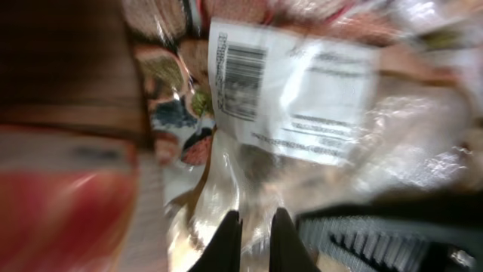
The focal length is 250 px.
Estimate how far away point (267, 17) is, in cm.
9.0
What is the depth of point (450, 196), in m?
0.110
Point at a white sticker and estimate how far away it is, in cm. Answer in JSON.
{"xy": [292, 81], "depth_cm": 9.8}
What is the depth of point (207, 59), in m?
0.091
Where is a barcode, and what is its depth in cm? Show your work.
Pixel: (245, 57)
Edge pixels: (237, 116), (247, 46)
Size in the image = sqrt((247 - 237)^2 + (116 - 46)^2) = 71 px
Actual size ≈ 2.8 cm
Depth = focal length * actual size / size in the image = 250 * 2.8 / 71 = 9.9 cm
